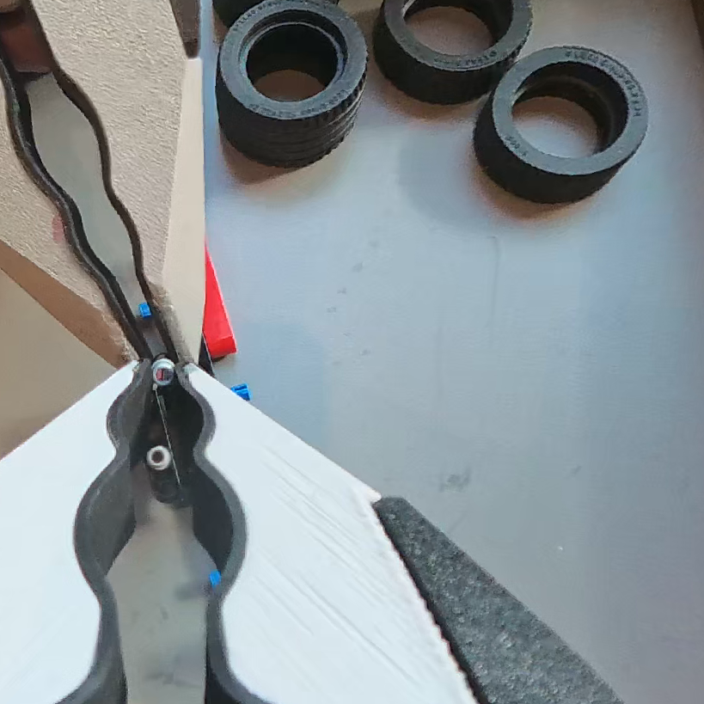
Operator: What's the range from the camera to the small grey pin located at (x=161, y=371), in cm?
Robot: 13.6 cm
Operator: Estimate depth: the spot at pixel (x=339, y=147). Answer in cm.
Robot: 23.0 cm
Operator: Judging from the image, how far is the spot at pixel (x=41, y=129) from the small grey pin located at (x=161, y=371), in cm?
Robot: 12.8 cm
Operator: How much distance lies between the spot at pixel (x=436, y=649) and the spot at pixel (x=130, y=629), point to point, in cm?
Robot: 12.4 cm
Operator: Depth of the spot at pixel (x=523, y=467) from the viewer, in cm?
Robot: 20.4 cm
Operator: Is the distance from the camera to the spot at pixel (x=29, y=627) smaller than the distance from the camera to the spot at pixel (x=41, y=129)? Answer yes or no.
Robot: Yes
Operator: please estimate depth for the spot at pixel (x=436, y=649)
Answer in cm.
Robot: 7.6 cm
